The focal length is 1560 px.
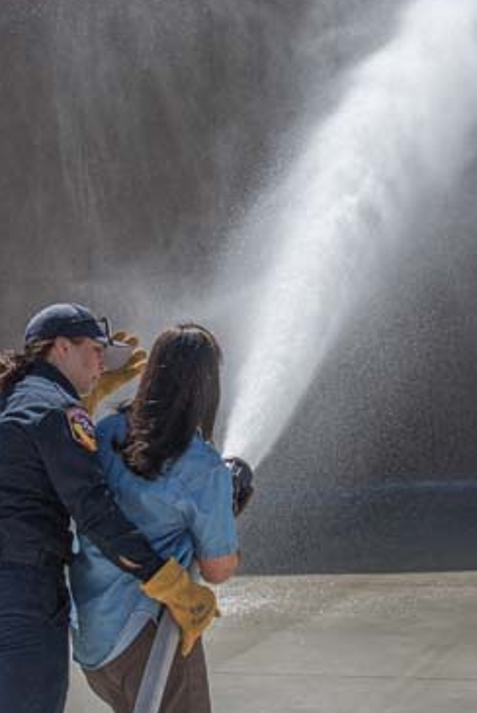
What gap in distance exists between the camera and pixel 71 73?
41.2ft

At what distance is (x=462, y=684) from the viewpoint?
19.3 ft

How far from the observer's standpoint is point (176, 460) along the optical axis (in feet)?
11.3

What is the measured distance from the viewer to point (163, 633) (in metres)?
3.32

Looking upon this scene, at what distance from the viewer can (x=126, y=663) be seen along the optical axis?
11.5 ft

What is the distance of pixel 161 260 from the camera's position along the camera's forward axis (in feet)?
40.3

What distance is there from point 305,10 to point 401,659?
22.0ft

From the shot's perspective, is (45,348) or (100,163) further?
(100,163)

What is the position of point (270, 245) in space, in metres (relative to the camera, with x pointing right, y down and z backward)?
(0.24, -0.84, -11.83)

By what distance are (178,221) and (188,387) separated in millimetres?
8872

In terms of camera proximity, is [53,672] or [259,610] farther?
[259,610]

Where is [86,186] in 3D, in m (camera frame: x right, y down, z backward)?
(-1.20, -1.35, -12.51)

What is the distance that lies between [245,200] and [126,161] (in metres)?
1.06

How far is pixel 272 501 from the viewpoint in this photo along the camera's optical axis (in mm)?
11246

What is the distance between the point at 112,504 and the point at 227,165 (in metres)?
8.88

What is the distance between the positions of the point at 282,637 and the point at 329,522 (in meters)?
3.44

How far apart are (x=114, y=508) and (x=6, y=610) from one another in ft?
1.13

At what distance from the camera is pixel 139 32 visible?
1233 centimetres

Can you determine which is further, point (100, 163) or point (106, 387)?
point (100, 163)

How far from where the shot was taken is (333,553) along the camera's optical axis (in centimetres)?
901

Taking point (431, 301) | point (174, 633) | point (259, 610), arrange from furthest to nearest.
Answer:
point (431, 301), point (259, 610), point (174, 633)

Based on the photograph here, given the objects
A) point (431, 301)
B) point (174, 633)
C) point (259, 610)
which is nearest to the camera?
point (174, 633)

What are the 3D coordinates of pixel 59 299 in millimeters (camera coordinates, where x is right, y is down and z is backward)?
(-1451, -457, -12704)
